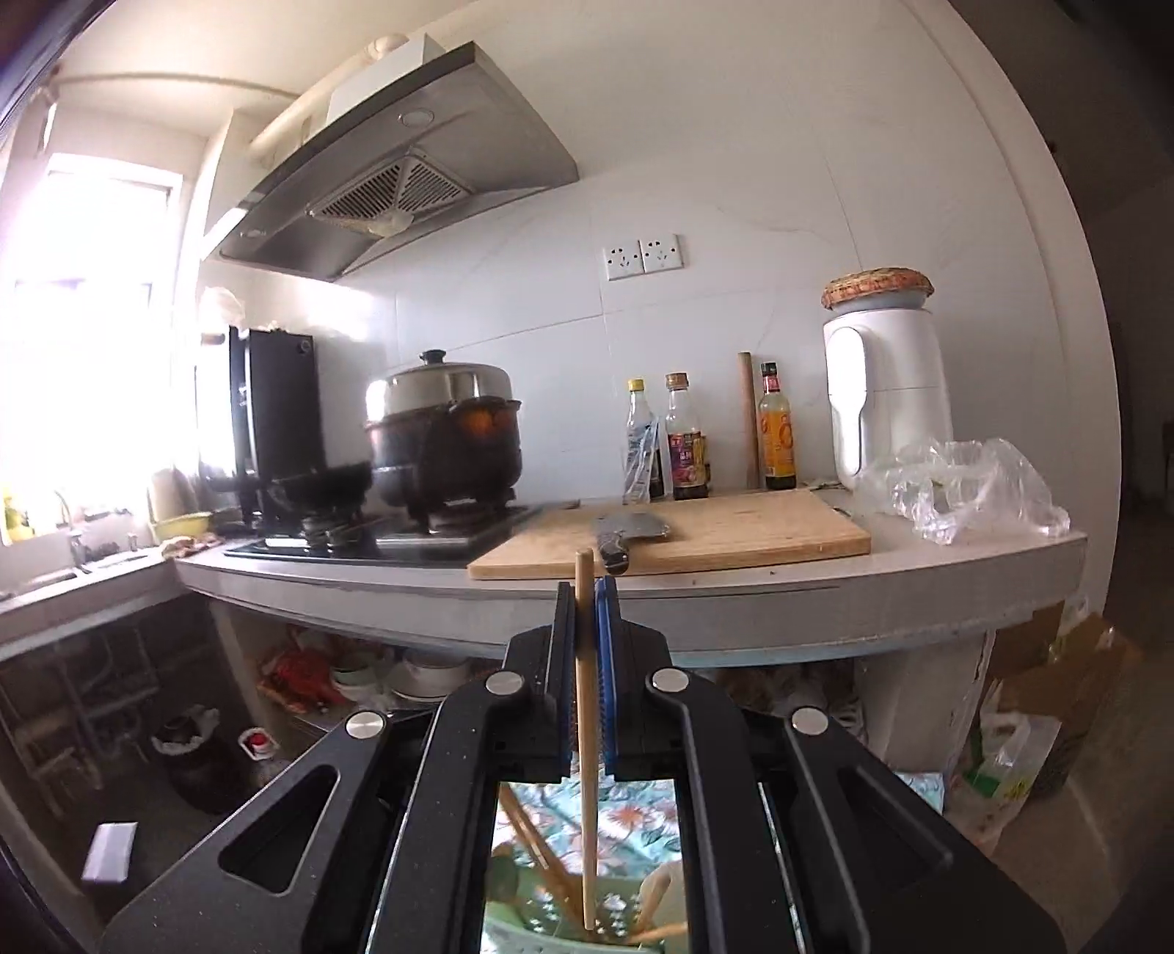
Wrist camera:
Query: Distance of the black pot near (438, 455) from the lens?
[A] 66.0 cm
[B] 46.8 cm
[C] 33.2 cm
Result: [A]
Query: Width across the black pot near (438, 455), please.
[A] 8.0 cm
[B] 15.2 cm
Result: [B]
